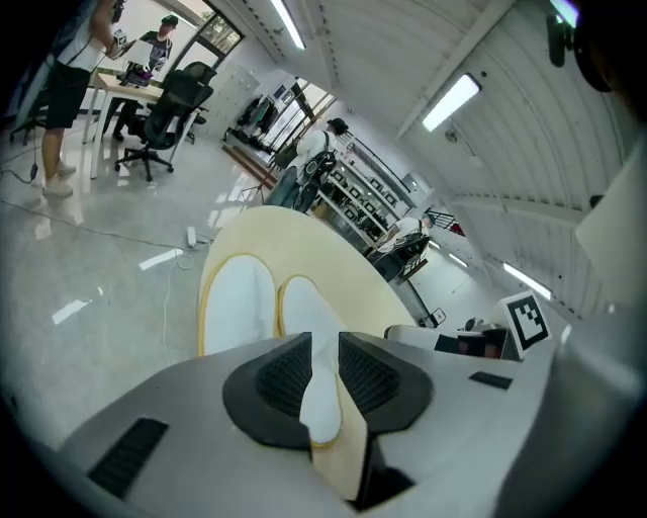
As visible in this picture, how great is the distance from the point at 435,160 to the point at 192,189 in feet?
14.29

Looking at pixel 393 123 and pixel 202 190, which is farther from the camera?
pixel 393 123

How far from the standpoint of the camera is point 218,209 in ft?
4.96

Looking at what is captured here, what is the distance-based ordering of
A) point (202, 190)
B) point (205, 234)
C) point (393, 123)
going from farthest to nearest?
point (393, 123) → point (202, 190) → point (205, 234)

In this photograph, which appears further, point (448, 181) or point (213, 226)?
point (448, 181)

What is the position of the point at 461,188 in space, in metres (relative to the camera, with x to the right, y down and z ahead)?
(2.973, -1.552, 2.542)

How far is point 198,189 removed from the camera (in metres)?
1.44

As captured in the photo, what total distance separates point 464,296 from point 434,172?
4.28 meters

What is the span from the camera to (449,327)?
4.02 metres

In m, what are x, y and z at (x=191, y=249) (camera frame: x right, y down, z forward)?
(-1.014, -0.073, 0.932)

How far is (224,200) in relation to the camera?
5.567 feet

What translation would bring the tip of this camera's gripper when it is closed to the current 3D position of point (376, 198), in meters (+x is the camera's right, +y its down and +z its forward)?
(1.083, -1.367, 3.009)

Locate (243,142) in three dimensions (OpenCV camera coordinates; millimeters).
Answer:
(-2431, -3419, 3499)

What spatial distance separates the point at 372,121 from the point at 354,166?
1313 mm

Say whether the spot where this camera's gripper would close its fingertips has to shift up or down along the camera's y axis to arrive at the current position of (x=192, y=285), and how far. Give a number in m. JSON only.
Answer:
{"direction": "down", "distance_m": 0.123}

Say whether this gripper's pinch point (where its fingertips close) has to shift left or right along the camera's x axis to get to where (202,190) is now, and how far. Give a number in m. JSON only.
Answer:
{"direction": "left", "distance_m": 1.524}

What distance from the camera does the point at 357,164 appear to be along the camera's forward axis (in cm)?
308.8

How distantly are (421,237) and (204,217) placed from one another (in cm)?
248.1

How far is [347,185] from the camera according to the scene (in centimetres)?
312.1

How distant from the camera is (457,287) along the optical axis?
464.0 cm

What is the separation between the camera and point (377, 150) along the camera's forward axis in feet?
24.10

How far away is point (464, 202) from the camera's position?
8.351 ft

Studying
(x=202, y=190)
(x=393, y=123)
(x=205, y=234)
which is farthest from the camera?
(x=393, y=123)

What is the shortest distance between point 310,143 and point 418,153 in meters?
2.83

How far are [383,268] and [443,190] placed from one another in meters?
2.89

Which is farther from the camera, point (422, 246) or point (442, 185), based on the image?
point (442, 185)

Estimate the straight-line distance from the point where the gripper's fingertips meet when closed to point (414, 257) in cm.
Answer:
211.1
